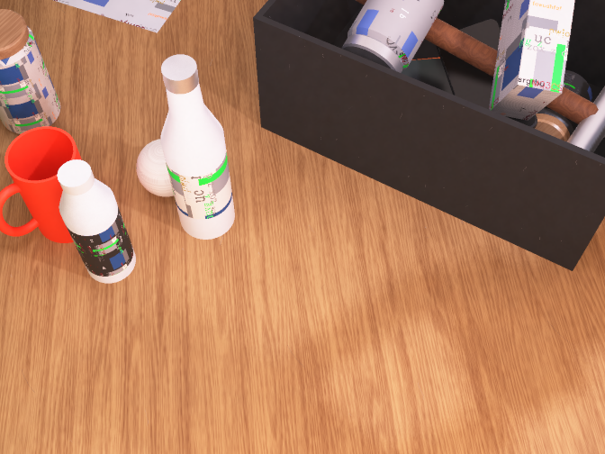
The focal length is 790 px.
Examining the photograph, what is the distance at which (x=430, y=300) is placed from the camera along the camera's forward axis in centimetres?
80.7

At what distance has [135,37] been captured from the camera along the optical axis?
1007 mm

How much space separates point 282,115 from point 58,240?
280 mm

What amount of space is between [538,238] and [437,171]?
12.2 cm

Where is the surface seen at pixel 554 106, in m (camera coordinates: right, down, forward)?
(0.253, -0.121, 0.801)

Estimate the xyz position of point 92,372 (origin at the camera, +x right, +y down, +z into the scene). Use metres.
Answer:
(-0.205, 0.141, 0.766)

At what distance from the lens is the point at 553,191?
74.7 centimetres

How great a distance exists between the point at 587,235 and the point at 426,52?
0.334 m

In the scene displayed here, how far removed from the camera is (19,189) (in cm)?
77.1

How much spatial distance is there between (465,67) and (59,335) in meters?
0.504

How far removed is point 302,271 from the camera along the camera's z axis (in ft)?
2.708

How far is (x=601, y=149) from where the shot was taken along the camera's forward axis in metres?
0.904

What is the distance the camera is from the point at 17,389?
2.484ft

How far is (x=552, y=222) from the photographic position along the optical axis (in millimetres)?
783

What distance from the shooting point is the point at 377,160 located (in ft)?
2.811

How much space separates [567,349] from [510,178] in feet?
0.580

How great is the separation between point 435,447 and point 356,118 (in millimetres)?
333

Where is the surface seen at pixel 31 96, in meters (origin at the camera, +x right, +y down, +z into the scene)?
(-0.300, -0.145, 0.873)
